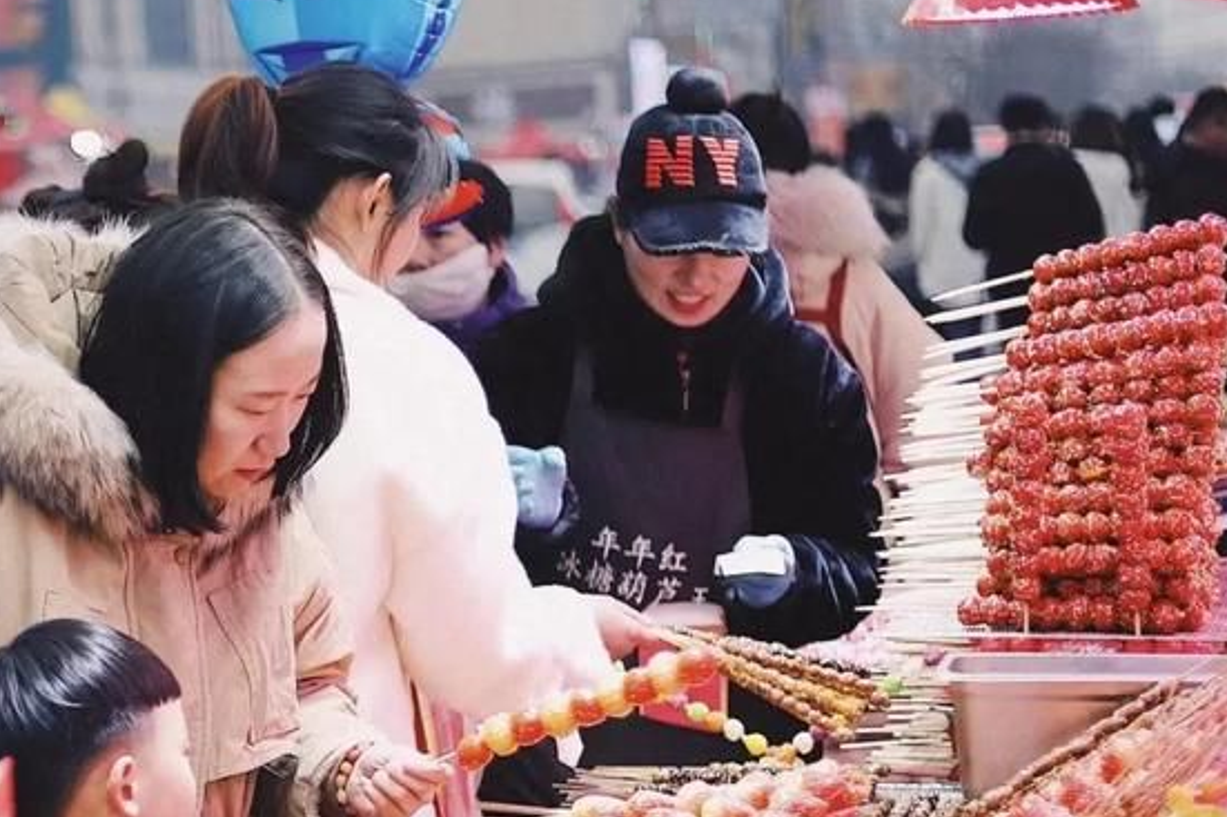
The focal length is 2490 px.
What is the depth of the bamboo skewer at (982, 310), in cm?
394.9
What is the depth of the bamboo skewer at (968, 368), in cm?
391.6
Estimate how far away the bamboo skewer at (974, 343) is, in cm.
393.8
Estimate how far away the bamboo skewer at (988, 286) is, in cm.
398.6
